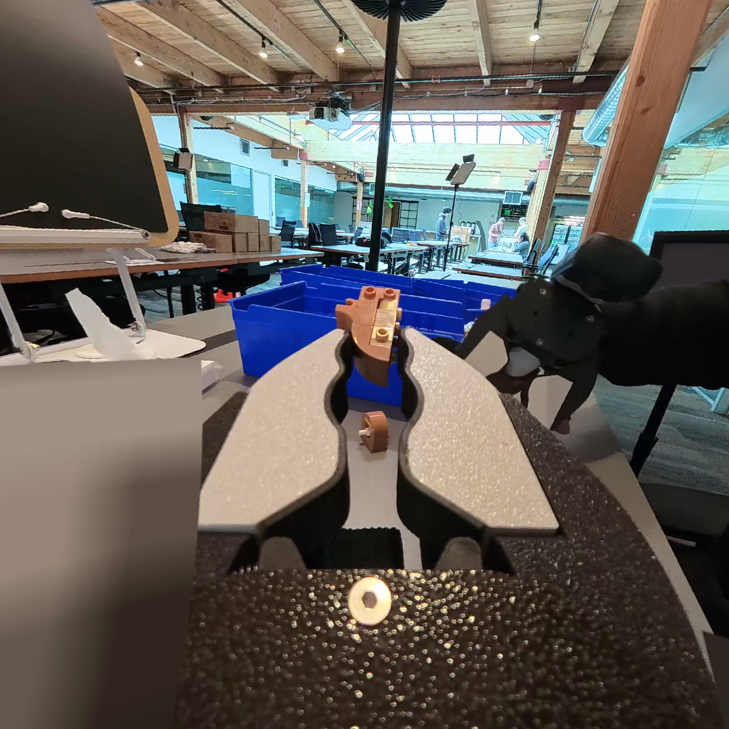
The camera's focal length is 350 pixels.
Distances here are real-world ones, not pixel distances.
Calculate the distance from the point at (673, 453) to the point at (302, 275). roughly 214 centimetres
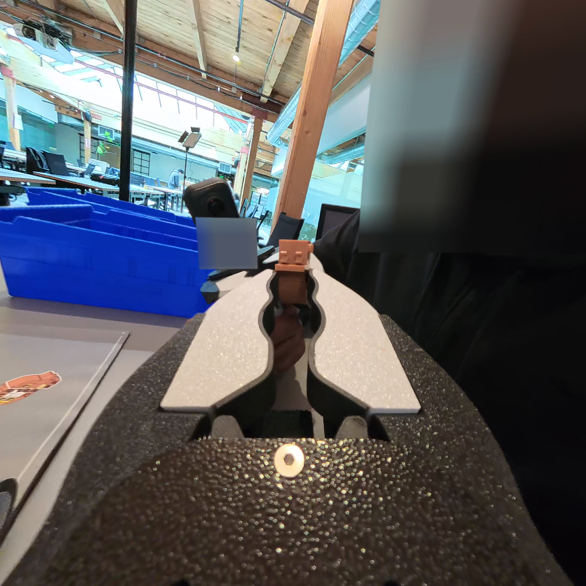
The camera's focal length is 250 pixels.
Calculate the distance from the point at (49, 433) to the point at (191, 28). roughly 587 centimetres
